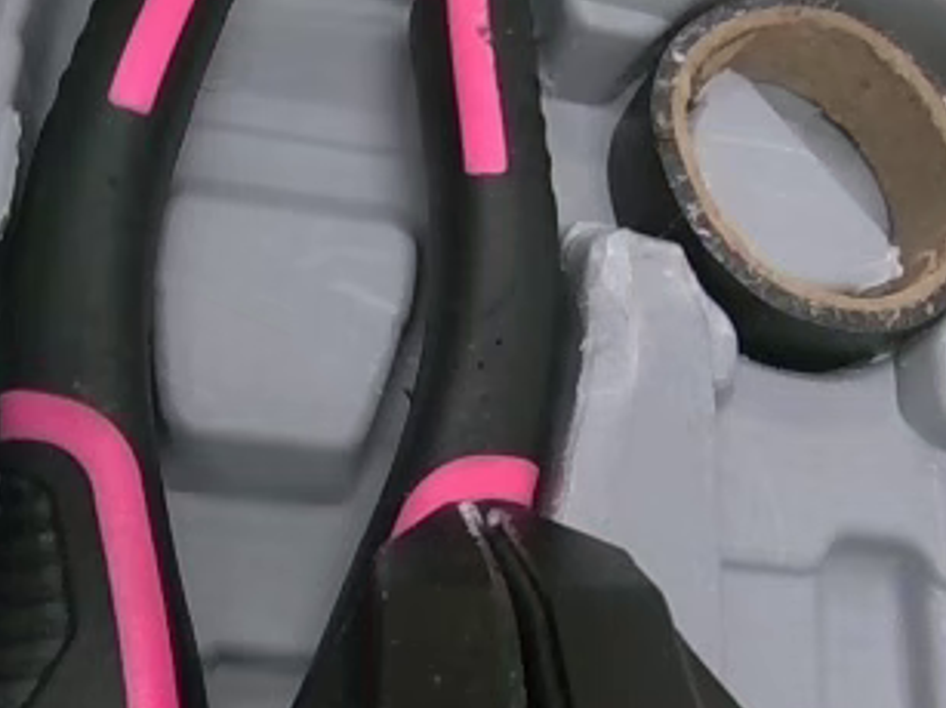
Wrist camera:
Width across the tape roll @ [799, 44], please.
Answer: roughly 4.2cm
